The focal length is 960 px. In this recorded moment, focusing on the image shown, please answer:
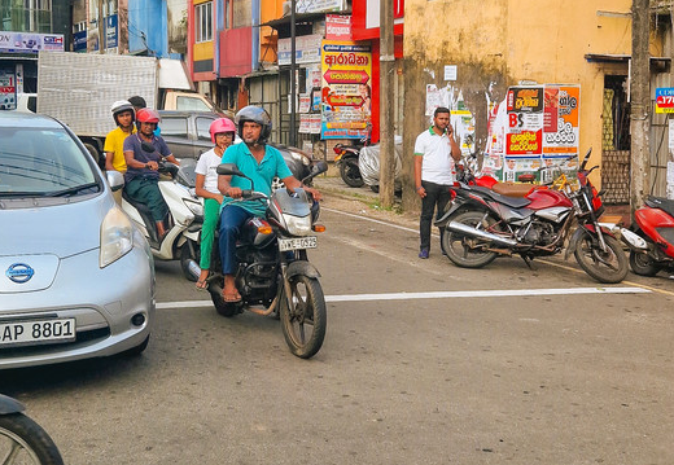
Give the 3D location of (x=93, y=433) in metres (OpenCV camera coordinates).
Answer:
(-1.31, 1.08, 5.15)

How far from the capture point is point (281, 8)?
29.9 metres

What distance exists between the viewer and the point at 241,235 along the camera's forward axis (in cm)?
745

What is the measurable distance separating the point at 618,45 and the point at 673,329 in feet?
28.8

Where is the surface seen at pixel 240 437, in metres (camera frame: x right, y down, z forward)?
(-0.52, 1.09, 5.12)

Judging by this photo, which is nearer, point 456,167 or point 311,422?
point 311,422

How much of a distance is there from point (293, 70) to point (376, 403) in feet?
60.7

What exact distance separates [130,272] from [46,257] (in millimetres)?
560

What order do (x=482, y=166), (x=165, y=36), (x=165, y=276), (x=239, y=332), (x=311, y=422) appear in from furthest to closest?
(x=165, y=36) > (x=482, y=166) > (x=165, y=276) > (x=239, y=332) > (x=311, y=422)

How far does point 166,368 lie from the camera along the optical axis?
6.45 meters

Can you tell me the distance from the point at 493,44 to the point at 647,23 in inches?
158

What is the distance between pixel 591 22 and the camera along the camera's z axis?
51.0 ft

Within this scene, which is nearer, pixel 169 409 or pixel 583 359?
pixel 169 409

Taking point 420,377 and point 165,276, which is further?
point 165,276

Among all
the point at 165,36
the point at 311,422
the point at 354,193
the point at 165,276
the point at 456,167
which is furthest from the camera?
the point at 165,36

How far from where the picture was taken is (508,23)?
15126 millimetres

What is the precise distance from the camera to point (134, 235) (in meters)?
6.54

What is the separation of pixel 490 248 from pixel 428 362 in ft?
14.4

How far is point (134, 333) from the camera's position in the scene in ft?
19.6

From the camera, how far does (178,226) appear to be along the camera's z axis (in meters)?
9.64

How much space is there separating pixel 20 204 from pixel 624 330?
4896 mm

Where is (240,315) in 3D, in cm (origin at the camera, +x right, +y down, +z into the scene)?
(-83, 71, 823)

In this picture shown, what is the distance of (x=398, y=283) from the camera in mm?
9997
